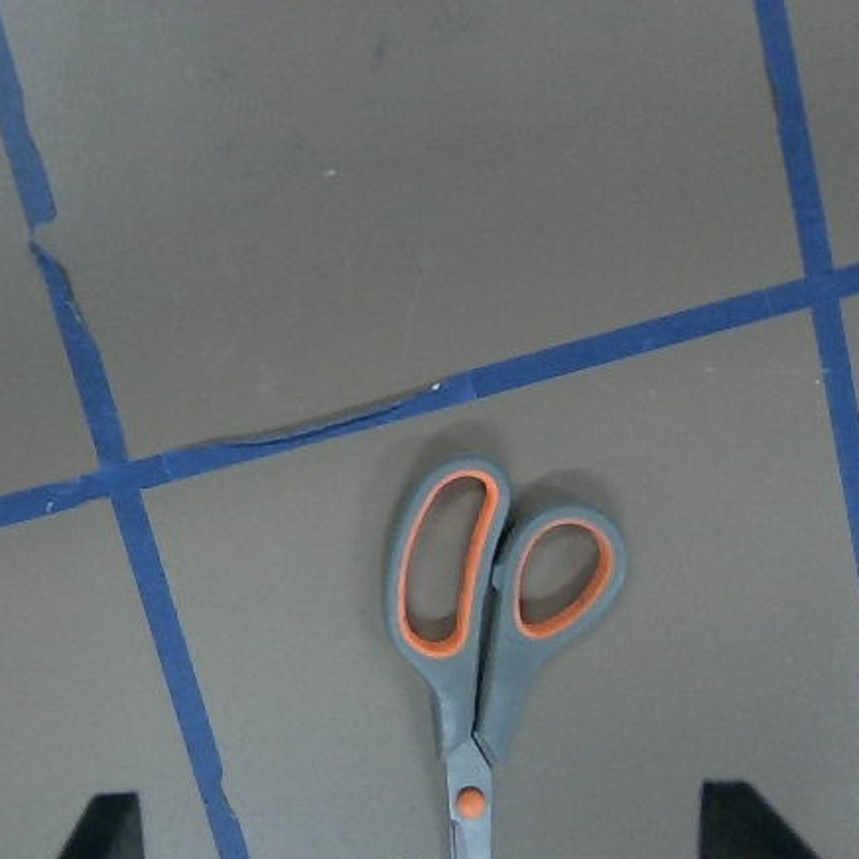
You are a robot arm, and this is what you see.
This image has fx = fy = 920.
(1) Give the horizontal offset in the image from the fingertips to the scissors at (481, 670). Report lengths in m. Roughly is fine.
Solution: right: 0.03 m
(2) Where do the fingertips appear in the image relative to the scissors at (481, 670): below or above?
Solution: below
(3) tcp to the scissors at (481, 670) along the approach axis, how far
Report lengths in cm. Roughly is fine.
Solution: about 15 cm
